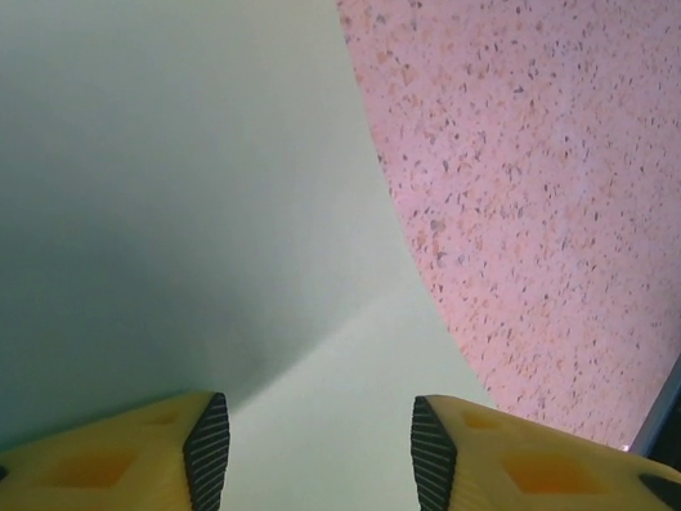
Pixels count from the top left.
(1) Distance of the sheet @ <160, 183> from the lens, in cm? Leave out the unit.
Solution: 8.1
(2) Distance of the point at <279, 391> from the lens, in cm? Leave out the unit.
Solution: 10.7
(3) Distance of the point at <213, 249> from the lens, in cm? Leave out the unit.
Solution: 9.0
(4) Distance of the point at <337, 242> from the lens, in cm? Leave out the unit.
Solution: 11.1
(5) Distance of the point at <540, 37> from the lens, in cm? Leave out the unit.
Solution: 15.7
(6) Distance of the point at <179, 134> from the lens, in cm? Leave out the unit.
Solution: 8.2
